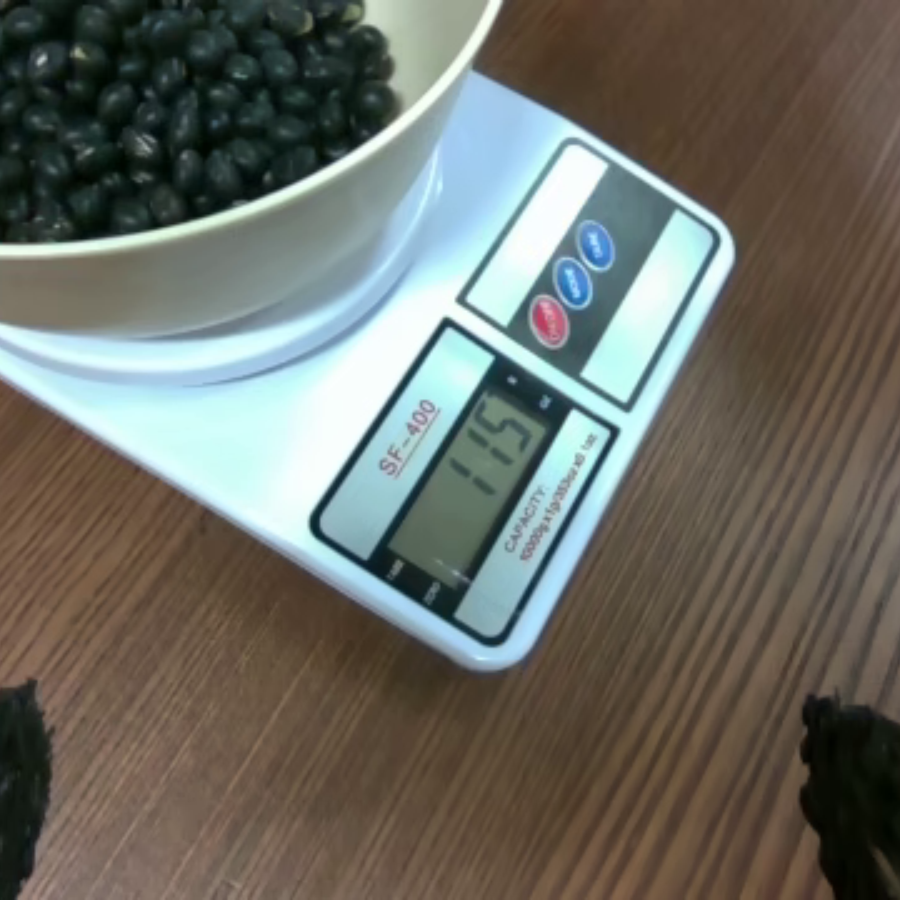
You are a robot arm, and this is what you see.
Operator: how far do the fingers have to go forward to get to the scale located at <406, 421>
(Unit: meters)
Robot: Estimated 0.120 m.
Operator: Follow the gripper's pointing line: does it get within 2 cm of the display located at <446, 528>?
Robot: no
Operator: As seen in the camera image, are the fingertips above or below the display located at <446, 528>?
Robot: In the camera image, the fingertips are below the display located at <446, 528>.
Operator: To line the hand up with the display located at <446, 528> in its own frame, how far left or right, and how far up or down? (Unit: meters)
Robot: The gripper should go 0.001 m to the right and 0.034 m down.
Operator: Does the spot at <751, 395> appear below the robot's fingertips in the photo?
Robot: No.
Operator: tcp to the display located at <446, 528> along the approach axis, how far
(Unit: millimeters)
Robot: Still 103 mm.
